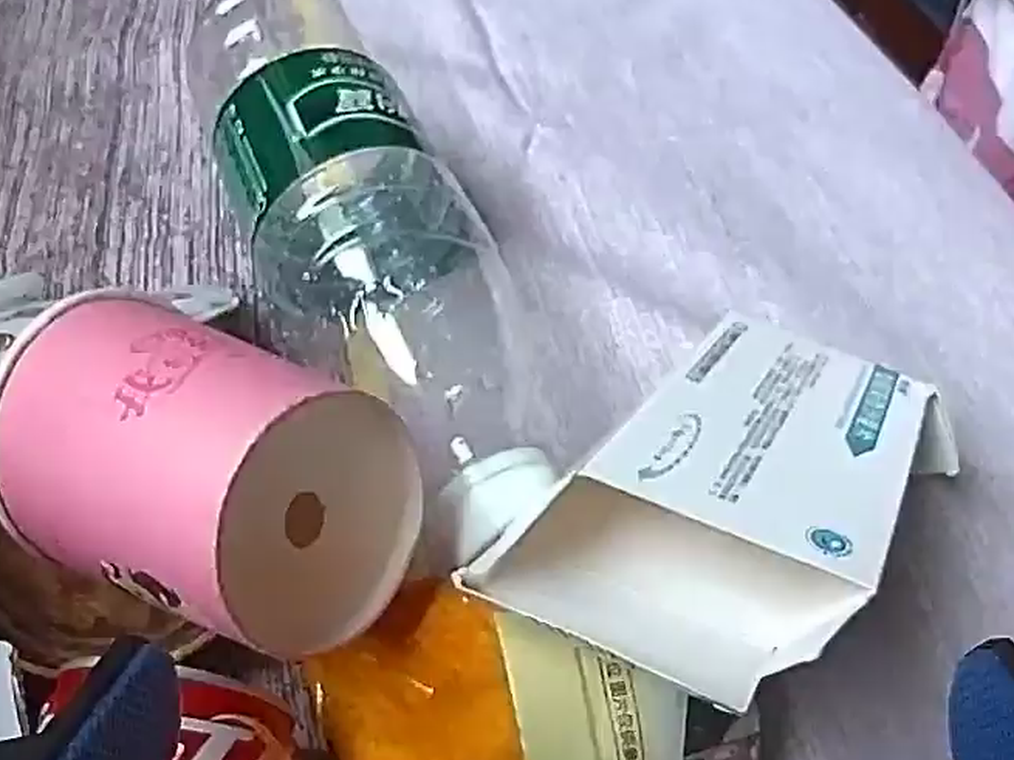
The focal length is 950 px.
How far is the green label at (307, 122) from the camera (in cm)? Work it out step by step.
Physical size ≈ 5.6 cm
Endpoints: (220, 163), (392, 83)
Size in pixels = sqrt((392 - 220)^2 + (163 - 83)^2) = 190 px
Distance = focal length * physical size / size in pixels = 950 * 5.6 / 190 = 28.0 cm
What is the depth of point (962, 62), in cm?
75.6
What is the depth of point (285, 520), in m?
0.171
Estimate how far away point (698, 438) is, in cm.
19.7
